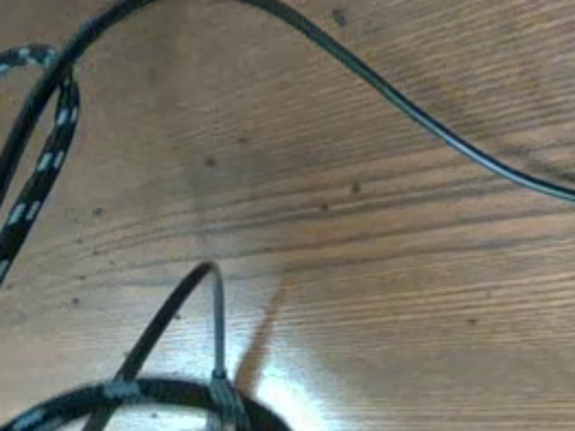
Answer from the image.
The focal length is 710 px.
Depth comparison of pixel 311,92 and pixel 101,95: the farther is pixel 101,95.
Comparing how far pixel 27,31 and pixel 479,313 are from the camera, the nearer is pixel 479,313.
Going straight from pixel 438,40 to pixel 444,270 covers 7.8 centimeters.
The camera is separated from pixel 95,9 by 28.5 centimeters.
